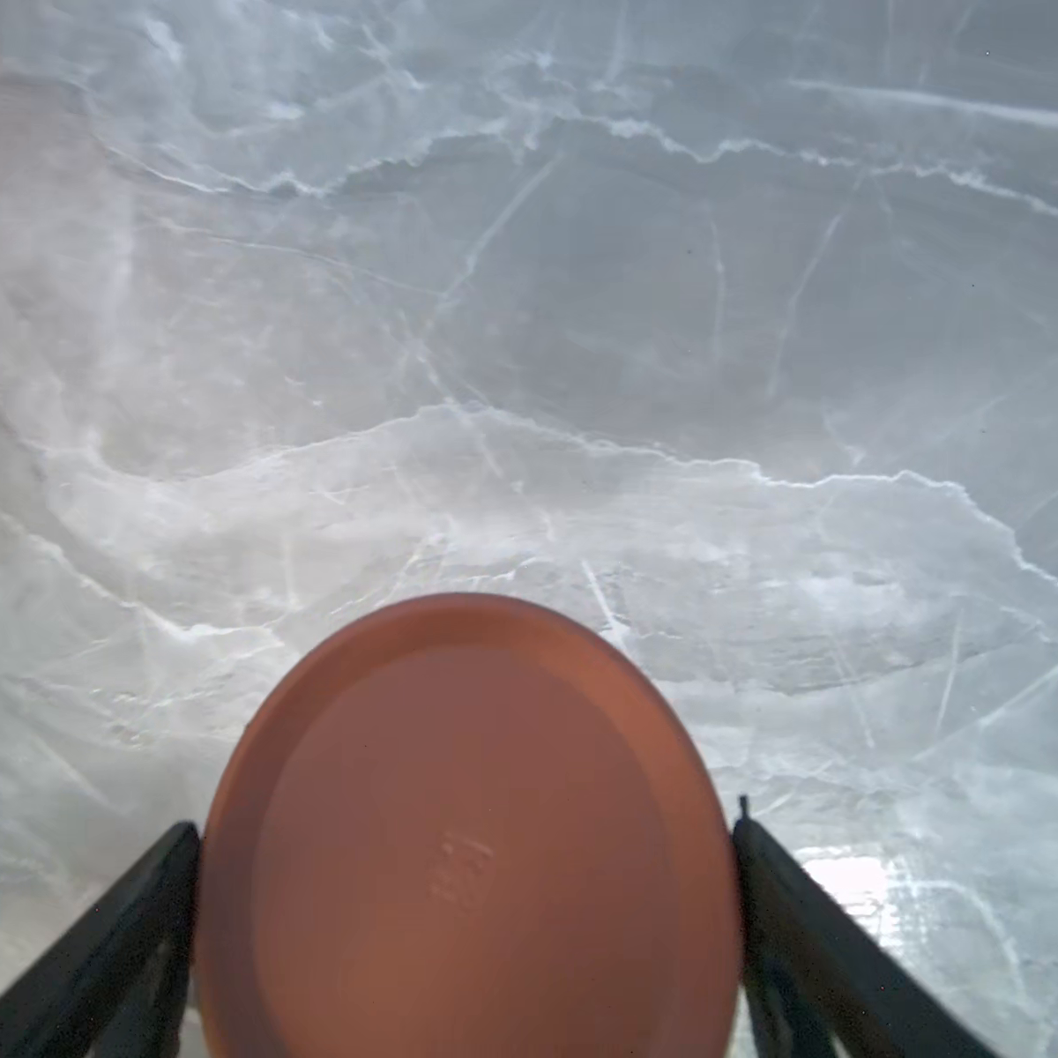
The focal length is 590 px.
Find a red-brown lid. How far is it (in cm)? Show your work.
Pixel: (461, 733)
Opposite edges: (208, 825), (725, 825)
Apparent size = 725 - 208 = 517 px
Actual size ~ 7.5 cm
Distance from the camera = focal length * actual size / apparent size = 590 * 7.5 / 517 = 8.6 cm
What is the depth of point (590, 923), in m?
0.08
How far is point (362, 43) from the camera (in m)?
0.20
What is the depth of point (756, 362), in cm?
17.1
